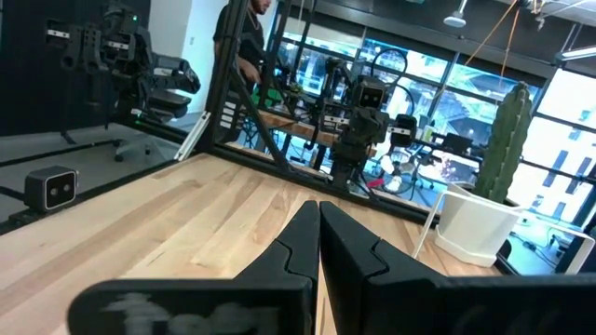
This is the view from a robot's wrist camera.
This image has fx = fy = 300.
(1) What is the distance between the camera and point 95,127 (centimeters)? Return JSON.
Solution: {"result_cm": 321}
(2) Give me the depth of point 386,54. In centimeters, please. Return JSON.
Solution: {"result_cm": 447}
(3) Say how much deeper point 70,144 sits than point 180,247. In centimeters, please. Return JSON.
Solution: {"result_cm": 235}
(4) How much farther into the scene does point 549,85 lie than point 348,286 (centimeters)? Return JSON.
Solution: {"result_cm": 403}
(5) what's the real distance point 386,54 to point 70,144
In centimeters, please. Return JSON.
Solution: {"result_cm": 409}
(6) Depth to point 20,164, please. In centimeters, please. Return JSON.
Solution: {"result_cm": 218}
